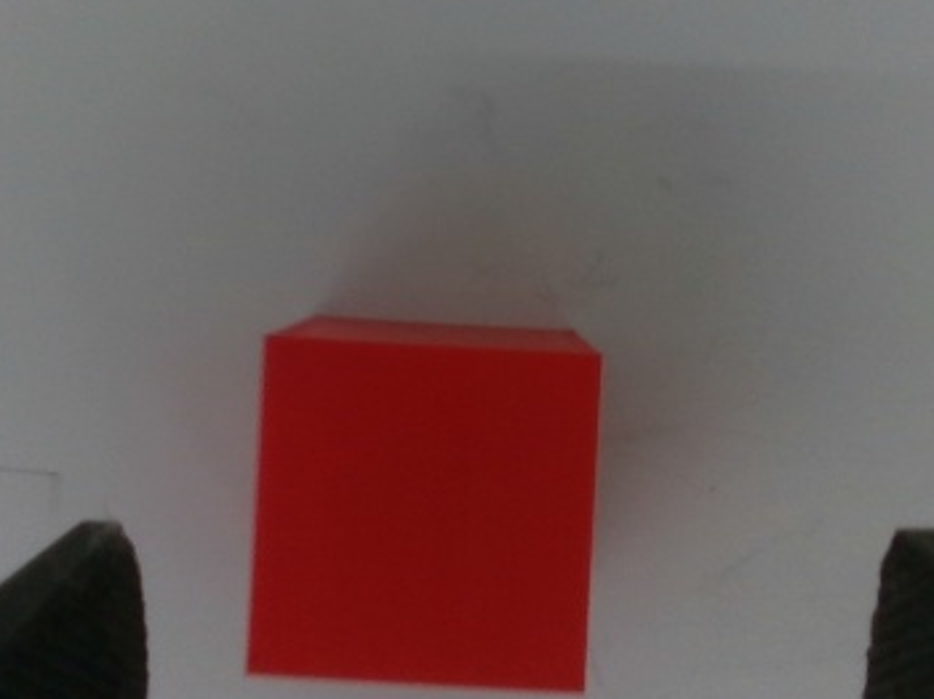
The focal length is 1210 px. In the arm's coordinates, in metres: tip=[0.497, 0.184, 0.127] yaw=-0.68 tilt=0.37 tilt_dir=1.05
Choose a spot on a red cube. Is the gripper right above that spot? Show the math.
Red cube: pixel (428, 428)
Where the gripper would land: (511, 518)
Offset right in the picture ≈ -0.011 m
Offset up in the picture ≈ 0.013 m
Picture right, in the arm's axes = (cos(yaw), sin(yaw)) = (cos(-0.68), sin(-0.68)) = (0.778, -0.629)
Picture up, in the arm's axes = (-sin(yaw), cos(yaw)) = (0.629, 0.778)
Move = offset right × picture right + offset up × picture up = -0.011 × (0.778, -0.629) + 0.013 × (0.629, 0.778) = (0.000, 0.017) m
Goal = tip + move = (0.497, 0.184) + (0.000, 0.017) = (0.497, 0.201) m
Distance to move = √(0.000² + 0.017²) = 0.017 m
Lined up (within 0.02 m)? 0.017 < 0.02, so yes
